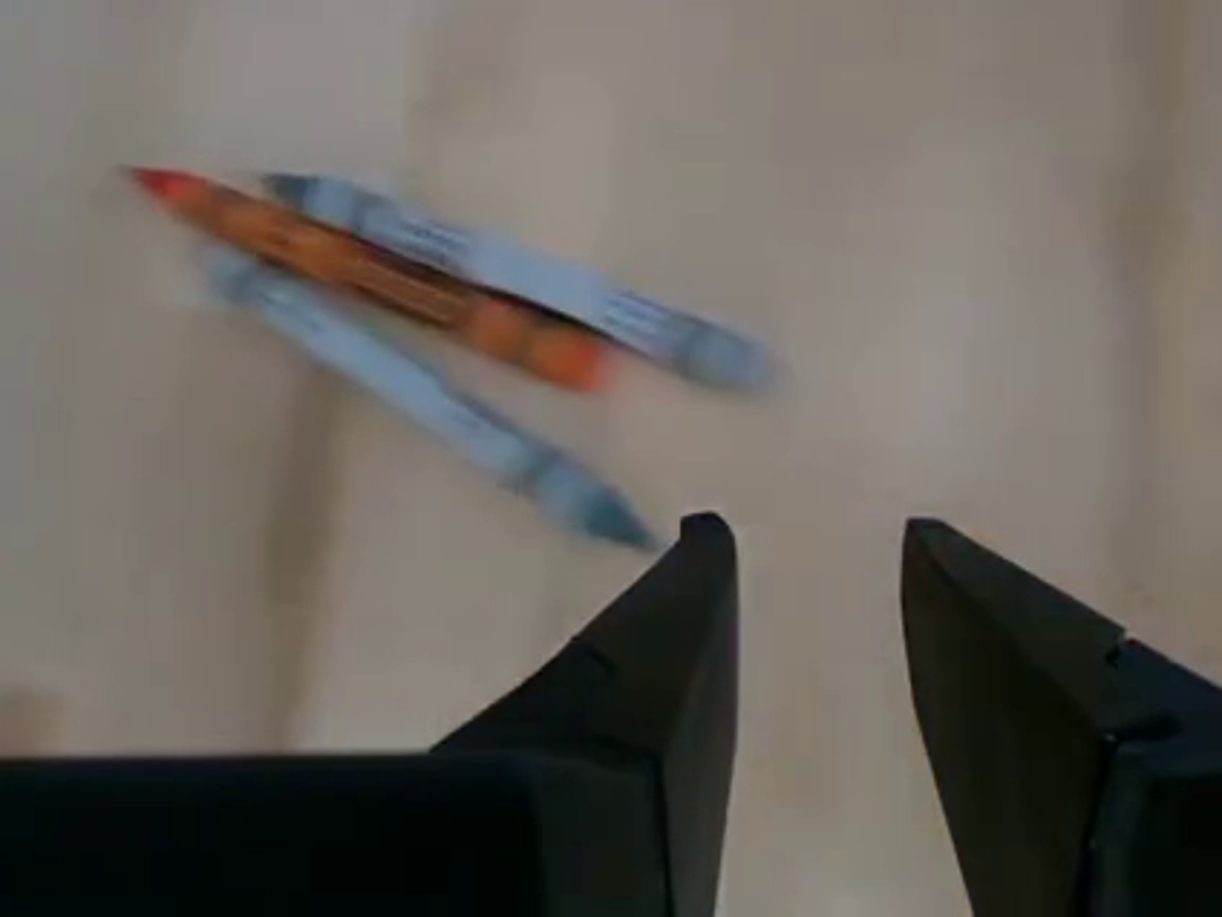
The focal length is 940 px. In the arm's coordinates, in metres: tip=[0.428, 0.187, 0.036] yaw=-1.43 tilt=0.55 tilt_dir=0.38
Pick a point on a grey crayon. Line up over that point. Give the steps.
Grey crayon: pixel (684, 341)
Spot straight below the gripper: (847, 559)
Error right in the picture: about -0.025 m
Error up in the picture: about 0.034 m
Picture right, in the arm's axes = (cos(yaw), sin(yaw)) = (cos(-1.43), sin(-1.43)) = (0.140, -0.990)
Picture up, in the arm's axes = (-sin(yaw), cos(yaw)) = (0.990, 0.140)
Move = error right * picture right + error up * picture up = -0.025 * (0.140, -0.990) + 0.034 * (0.990, 0.140) = (0.030, 0.030) m
Goal = tip + move = (0.428, 0.187) + (0.030, 0.030) = (0.458, 0.217) m
Length of the move = sqrt(0.030^2 + 0.030^2) = 0.042 m
Already lined up (within 0.02 m)? 0.042 >= 0.02, so no
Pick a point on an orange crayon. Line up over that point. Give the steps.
Orange crayon: pixel (500, 327)
Spot straight below the gripper: (847, 559)
Error right in the picture: about -0.055 m
Error up in the picture: about 0.036 m
Picture right, in the arm's axes = (cos(yaw), sin(yaw)) = (cos(-1.43), sin(-1.43)) = (0.140, -0.990)
Picture up, in the arm's axes = (-sin(yaw), cos(yaw)) = (0.990, 0.140)
Move = error right * picture right + error up * picture up = -0.055 * (0.140, -0.990) + 0.036 * (0.990, 0.140) = (0.028, 0.059) m
Goal = tip + move = (0.428, 0.187) + (0.028, 0.059) = (0.456, 0.246) m
Length of the move = sqrt(0.028^2 + 0.059^2) = 0.065 m
Already lined up (within 0.02 m)? 0.065 >= 0.02, so no
